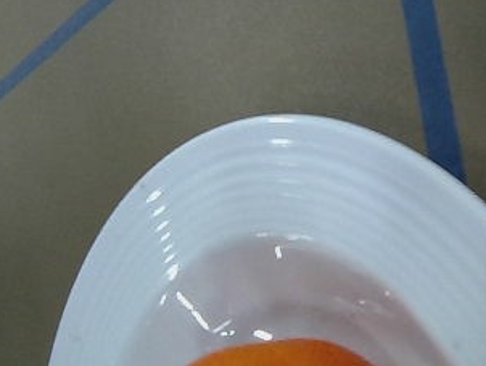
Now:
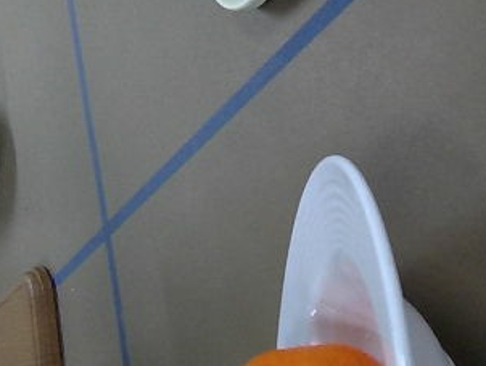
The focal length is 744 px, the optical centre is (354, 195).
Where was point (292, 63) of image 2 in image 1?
[107, 9]
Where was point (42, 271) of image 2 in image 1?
out of view
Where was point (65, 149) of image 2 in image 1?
out of view
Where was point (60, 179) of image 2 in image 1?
out of view
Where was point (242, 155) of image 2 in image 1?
[50, 101]
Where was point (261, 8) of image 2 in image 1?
out of view
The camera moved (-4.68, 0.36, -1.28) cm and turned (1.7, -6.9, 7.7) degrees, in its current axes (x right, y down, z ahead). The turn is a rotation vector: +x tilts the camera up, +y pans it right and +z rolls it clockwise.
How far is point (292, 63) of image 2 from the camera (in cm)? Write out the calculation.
Match in image 1: (107, 9)
Lens distortion: small
Corrected for the turn = (107, 9) rotated by (-1.7, 6.9, -7.7) degrees = (184, 65)
Parallax in x = 184 - 292 = -108 px
Pixels from centre = 184 - 354 = -170 px
Depth = (focal length * move right - pixels from centre * move ahead) / parallax = (744 * (-4.68) - (-170) * (-1.28)) / (-108) = (-3481.92 - 217.6) / (-108) = -3699.52 / (-108) = 34.3 cm
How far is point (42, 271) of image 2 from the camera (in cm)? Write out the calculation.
Match in image 1: out of view, so can't triangulate
Depth by eye: about 61.8 cm
